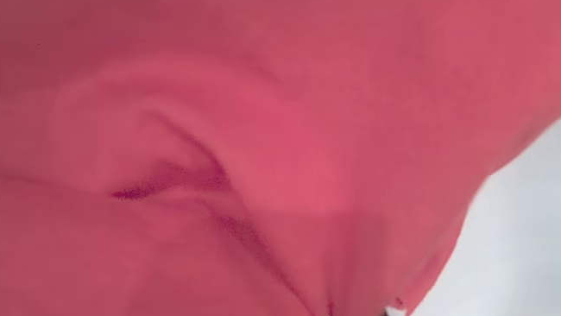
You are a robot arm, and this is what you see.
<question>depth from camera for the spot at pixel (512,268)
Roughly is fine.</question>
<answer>Roughly 18 cm from the viewpoint.</answer>
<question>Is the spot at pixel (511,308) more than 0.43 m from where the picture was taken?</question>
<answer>No</answer>
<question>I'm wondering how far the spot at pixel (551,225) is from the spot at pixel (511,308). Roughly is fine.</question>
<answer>The distance is about 5 cm.</answer>
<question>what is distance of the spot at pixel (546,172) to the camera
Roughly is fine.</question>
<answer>The spot at pixel (546,172) sits about 16 cm away.</answer>
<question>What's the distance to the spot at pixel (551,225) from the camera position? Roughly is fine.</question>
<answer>Looks like 17 cm.</answer>
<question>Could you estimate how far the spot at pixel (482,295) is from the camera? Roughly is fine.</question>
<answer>The spot at pixel (482,295) sits about 18 cm away.</answer>
